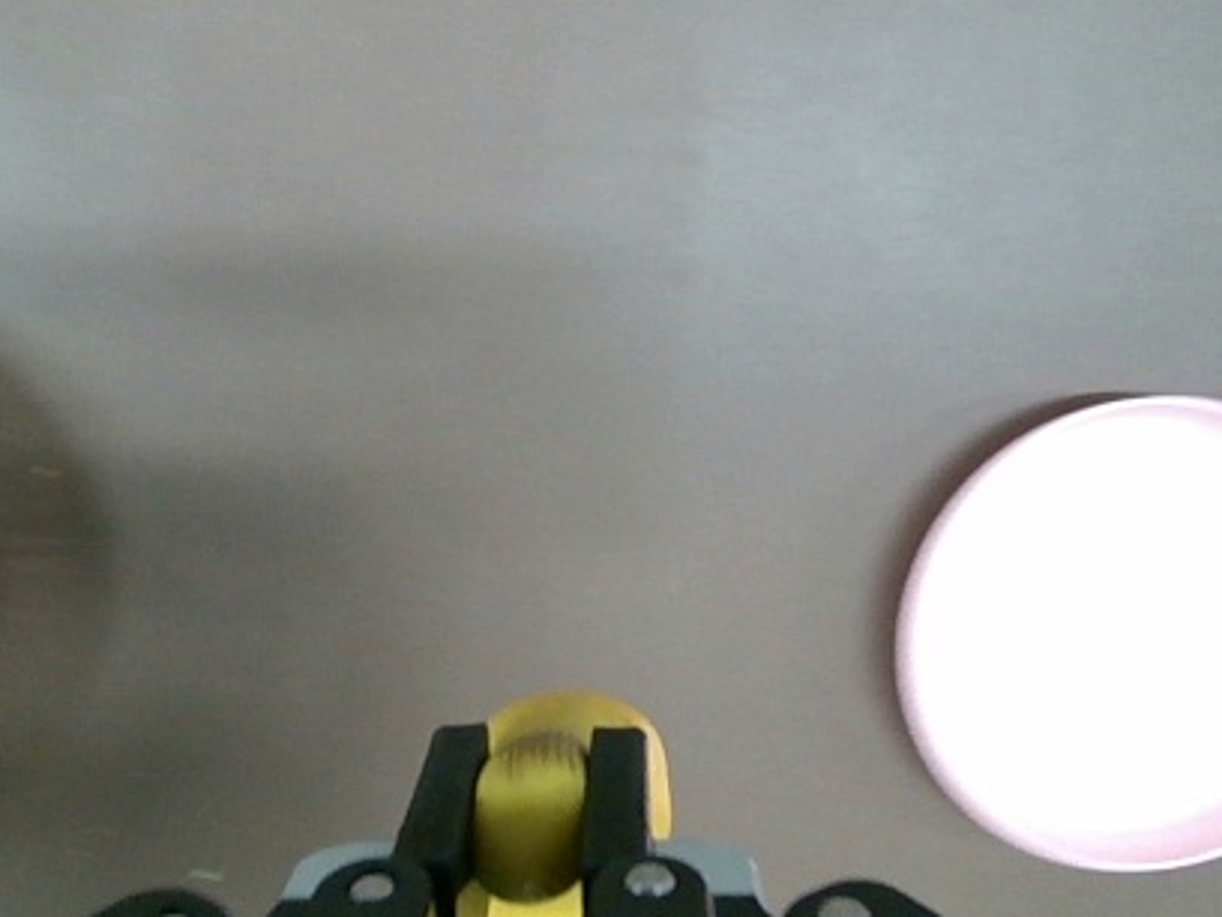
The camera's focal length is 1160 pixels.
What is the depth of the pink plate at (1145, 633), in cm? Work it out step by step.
Actual size ≈ 19.6 cm
Opposite edges: (1148, 397), (1148, 870)
Size in the image = 870 − 397 = 473 px
Depth = focal length × actual size / size in the image = 1160 × 19.6 / 473 = 48.1 cm
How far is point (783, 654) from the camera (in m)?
0.479
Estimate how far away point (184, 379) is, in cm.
46.3
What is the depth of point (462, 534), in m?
0.472
